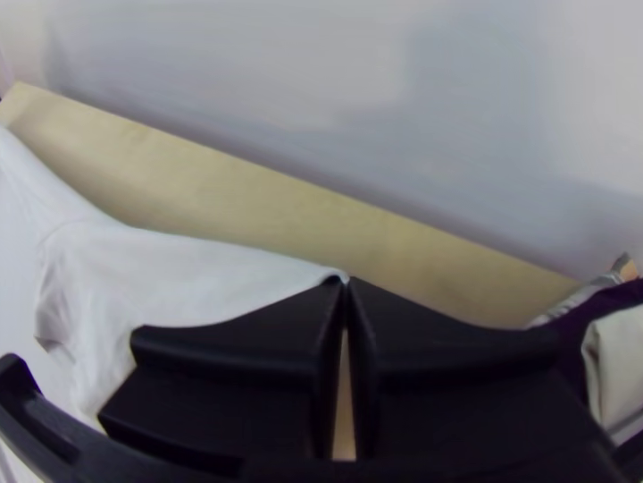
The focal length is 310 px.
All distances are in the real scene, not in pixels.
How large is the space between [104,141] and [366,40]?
268mm

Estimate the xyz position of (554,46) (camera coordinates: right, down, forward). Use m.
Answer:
(0.149, -0.122, 0.124)

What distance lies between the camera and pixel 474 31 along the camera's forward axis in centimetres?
14.6

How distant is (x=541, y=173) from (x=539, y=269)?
0.092m

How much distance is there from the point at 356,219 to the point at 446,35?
144 millimetres

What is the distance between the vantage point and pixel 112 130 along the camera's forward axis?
0.823 ft

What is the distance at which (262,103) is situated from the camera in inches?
11.20

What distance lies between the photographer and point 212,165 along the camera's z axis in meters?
0.229

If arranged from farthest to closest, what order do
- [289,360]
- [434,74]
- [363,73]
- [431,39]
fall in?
[363,73]
[434,74]
[431,39]
[289,360]

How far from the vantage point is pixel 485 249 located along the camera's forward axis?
19.8 centimetres

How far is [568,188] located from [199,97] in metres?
0.405

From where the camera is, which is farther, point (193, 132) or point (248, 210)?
point (193, 132)

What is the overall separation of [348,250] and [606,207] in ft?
0.867

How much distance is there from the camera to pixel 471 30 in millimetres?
147

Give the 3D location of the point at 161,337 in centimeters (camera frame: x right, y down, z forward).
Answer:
(-2.6, 1.6, 4.3)

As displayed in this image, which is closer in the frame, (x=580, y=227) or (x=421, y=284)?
(x=421, y=284)

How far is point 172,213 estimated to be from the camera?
0.694 feet

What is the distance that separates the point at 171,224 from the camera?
20.7 centimetres

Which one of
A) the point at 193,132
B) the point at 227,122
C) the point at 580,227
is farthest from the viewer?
the point at 193,132

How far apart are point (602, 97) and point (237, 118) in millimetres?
352

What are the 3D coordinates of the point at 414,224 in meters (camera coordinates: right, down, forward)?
(0.065, -0.011, 0.207)

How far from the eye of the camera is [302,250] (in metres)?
0.200

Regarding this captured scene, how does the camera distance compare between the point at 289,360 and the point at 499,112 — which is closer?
the point at 289,360
